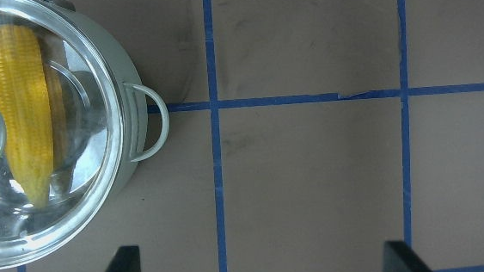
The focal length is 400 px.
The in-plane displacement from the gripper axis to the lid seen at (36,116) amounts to 198 millimeters left and 26 millimeters up.
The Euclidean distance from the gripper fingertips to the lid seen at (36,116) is 303 millimeters.
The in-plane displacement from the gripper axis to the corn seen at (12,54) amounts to 216 millimeters left and 85 millimeters up.
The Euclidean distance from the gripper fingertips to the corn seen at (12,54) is 322 millimeters.
